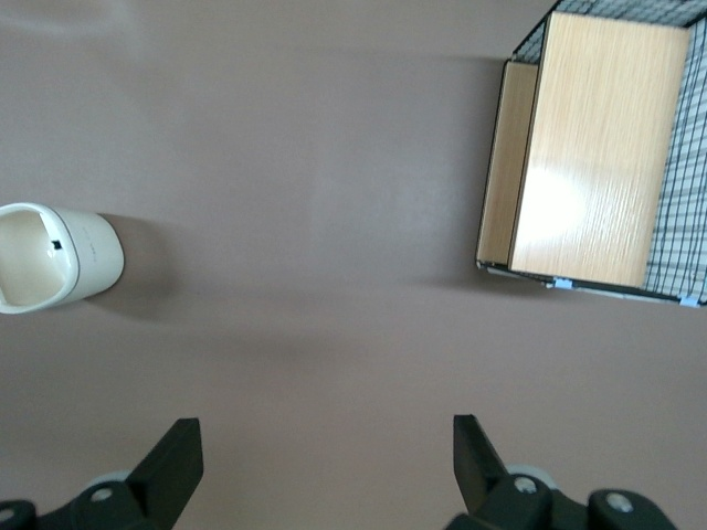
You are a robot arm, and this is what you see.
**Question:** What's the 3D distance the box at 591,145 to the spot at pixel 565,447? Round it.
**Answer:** The real-world distance between the box at 591,145 and the spot at pixel 565,447 is approximately 47 cm.

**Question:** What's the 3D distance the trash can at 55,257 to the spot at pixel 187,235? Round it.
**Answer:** The real-world distance between the trash can at 55,257 and the spot at pixel 187,235 is approximately 17 cm.

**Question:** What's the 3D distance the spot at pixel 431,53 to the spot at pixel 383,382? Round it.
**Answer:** The real-world distance between the spot at pixel 431,53 and the spot at pixel 383,382 is approximately 50 cm.

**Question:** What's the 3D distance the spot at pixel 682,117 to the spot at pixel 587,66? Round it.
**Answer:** The real-world distance between the spot at pixel 682,117 and the spot at pixel 587,66 is approximately 12 cm.

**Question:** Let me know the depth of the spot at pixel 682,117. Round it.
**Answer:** The estimated depth of the spot at pixel 682,117 from the camera is 45 cm.

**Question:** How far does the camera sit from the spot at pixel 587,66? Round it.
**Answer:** In camera coordinates, the spot at pixel 587,66 has a depth of 46 cm.

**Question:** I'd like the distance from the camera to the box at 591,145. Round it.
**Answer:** In this image, the depth of the box at 591,145 is roughly 46 cm.

